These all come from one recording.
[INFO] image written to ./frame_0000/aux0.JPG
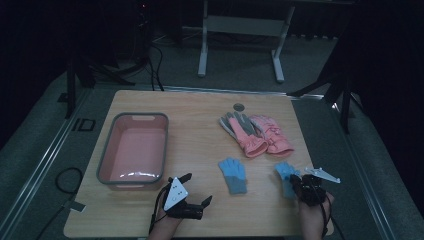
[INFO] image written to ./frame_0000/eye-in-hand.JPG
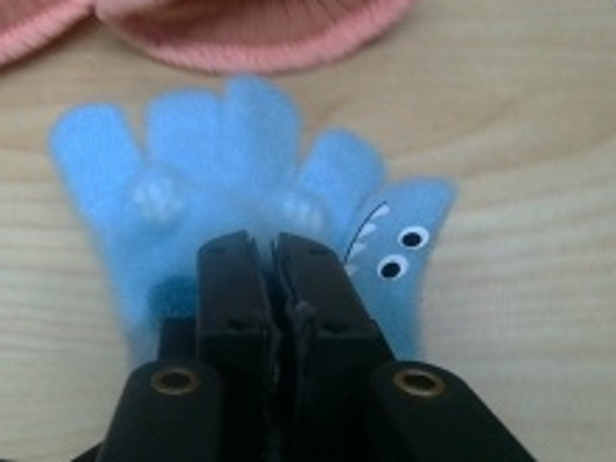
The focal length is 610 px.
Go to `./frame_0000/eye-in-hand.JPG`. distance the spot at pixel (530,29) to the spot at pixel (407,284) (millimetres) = 110
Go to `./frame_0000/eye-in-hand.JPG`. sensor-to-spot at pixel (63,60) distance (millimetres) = 203
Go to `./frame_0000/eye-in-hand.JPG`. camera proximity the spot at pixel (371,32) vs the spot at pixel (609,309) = spot at pixel (609,309)
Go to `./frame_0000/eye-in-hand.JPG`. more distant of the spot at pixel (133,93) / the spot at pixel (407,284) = spot at pixel (133,93)
